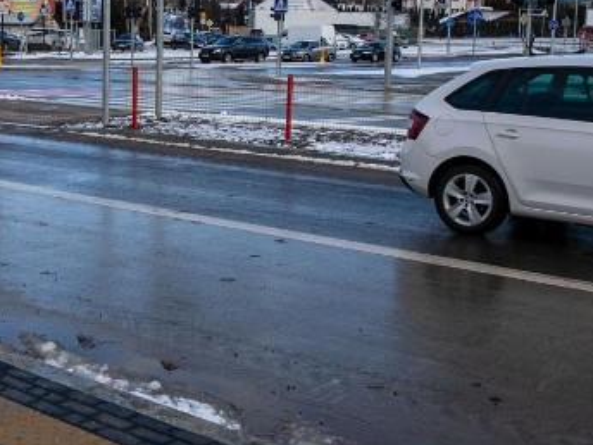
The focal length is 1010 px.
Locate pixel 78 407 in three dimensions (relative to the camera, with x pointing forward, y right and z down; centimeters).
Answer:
(465, -101, 86)

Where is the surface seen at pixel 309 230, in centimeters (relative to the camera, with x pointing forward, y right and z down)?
(912, 10, 6)

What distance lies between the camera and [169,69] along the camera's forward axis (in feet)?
139

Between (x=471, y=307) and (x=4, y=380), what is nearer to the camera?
(x=4, y=380)

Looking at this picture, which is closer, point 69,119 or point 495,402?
point 495,402

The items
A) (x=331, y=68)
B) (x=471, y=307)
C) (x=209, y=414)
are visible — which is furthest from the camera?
(x=331, y=68)

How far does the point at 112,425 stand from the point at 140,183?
7151 millimetres

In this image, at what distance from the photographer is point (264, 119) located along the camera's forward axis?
18704 mm

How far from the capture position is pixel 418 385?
17.6ft

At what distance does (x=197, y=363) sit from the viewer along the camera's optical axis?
5.49m

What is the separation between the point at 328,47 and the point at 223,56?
461 inches

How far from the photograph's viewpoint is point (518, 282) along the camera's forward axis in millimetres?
7579

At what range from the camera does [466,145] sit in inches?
347

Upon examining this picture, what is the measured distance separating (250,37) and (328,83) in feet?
87.9

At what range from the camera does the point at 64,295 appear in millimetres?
6664

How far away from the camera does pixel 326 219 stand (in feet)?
31.6

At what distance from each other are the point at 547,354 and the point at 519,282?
1656mm

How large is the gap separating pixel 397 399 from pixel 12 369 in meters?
1.93

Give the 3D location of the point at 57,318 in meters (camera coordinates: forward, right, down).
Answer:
(6.17, -1.48, 0.60)

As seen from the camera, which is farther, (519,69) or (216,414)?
(519,69)

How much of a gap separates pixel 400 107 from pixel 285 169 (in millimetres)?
10949

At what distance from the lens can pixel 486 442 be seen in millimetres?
4697

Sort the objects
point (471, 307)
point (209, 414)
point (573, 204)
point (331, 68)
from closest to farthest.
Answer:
1. point (209, 414)
2. point (471, 307)
3. point (573, 204)
4. point (331, 68)
